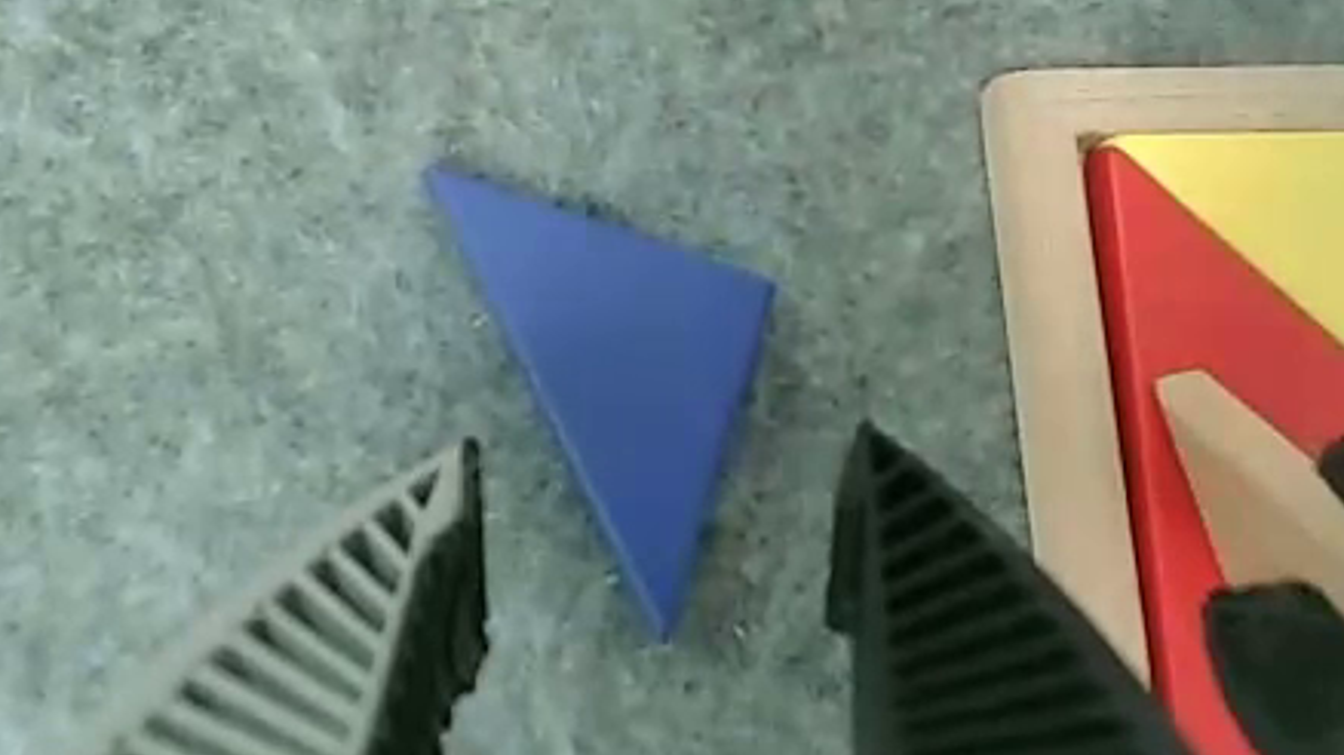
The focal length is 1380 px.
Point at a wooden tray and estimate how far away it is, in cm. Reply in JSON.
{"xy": [1038, 305], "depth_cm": 18.9}
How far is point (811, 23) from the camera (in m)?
0.201
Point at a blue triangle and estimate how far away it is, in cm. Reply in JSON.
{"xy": [621, 366], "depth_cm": 17.5}
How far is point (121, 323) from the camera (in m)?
0.177
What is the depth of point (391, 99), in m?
0.189
